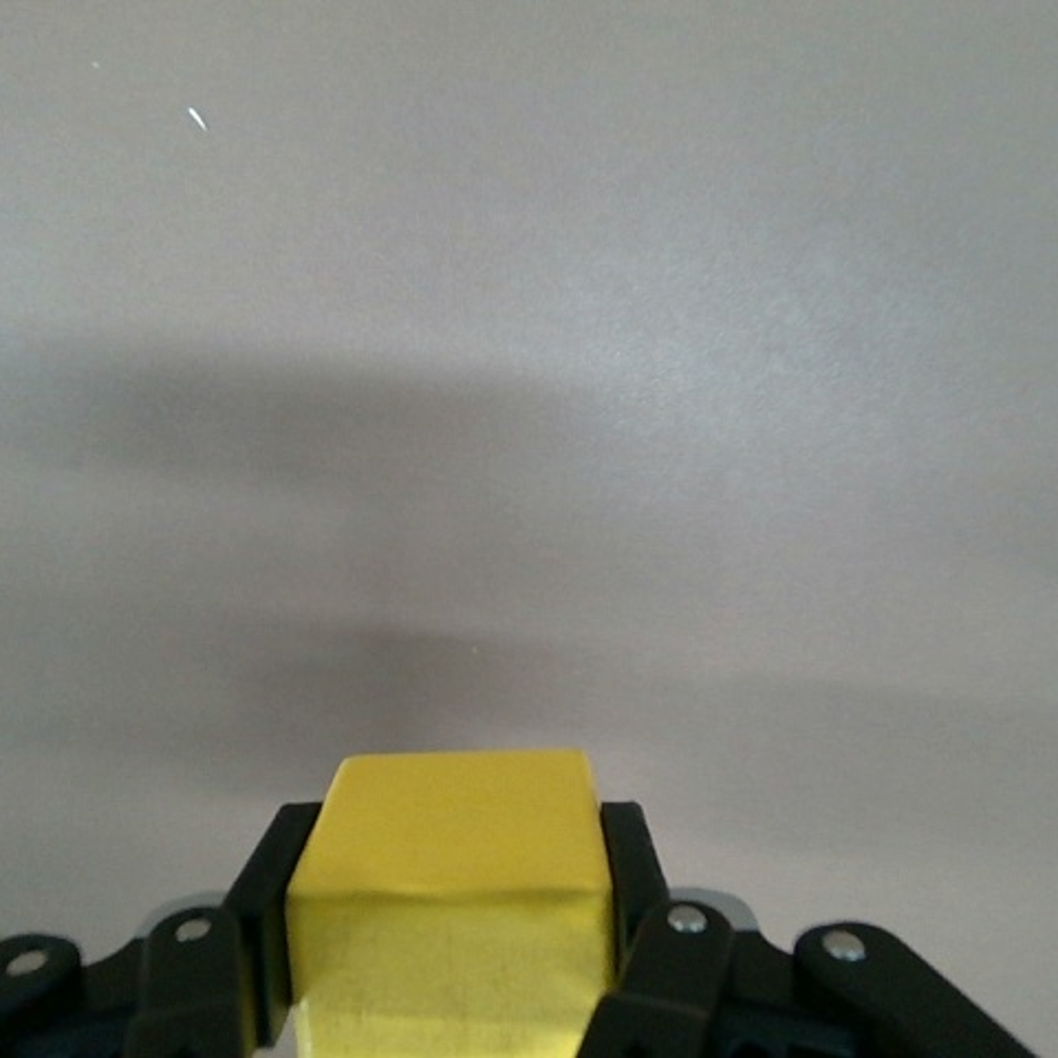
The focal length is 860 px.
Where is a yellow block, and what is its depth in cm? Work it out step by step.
Location: (450, 898)
Opposite edges: (287, 903), (611, 903)
Span in pixels = 611 - 287 = 324 px
Real span ≈ 4.8 cm
Depth = focal length × real span / span in pixels = 860 × 4.8 / 324 = 12.7 cm
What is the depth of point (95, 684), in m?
0.27
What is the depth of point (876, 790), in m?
0.28
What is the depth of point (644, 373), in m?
0.25
